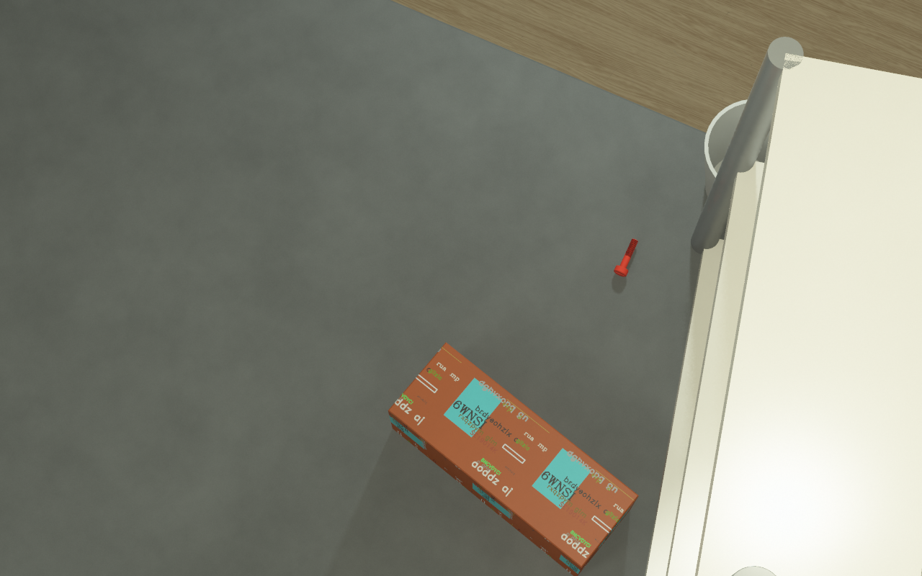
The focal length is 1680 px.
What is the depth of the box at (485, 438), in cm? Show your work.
Real size ~ 18.9 cm
Endpoints: (413, 381), (607, 537)
Size in pixels = sqrt((607 - 413)**2 + (537 - 381)**2) = 249 px
Distance from the camera = focal length * real size / size in pixels = 1680 * 18.9 / 249 = 127.5 cm
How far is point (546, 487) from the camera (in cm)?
126.7
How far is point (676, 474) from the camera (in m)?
1.326
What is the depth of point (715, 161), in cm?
140.0
